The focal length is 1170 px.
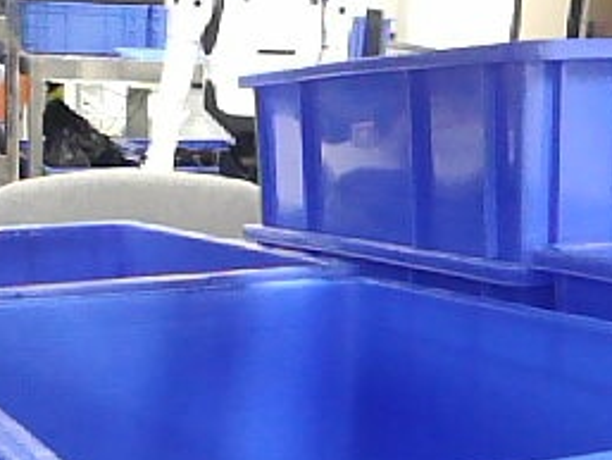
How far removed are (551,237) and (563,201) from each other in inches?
1.05

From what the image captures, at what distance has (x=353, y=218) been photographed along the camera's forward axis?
1.014 m

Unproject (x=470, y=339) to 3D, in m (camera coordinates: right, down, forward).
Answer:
(0.090, 0.060, 0.648)

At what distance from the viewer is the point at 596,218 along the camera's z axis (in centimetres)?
85.5

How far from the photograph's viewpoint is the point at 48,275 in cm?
109.7

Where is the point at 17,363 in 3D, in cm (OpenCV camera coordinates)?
(-16.0, 7.4, 64.6)

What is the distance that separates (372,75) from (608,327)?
440 mm

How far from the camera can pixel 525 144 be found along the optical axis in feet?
2.701

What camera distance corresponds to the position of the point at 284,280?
2.399 feet

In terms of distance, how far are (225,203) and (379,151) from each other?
63.7 centimetres

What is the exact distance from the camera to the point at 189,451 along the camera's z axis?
69.9 centimetres

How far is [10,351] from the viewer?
0.644m

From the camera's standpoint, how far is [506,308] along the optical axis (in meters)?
0.627

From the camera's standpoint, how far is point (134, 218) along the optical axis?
158.1 centimetres

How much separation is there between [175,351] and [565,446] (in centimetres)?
23.4

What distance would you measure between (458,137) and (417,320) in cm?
23.0

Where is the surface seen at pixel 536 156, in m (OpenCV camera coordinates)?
(0.161, -0.051, 0.828)
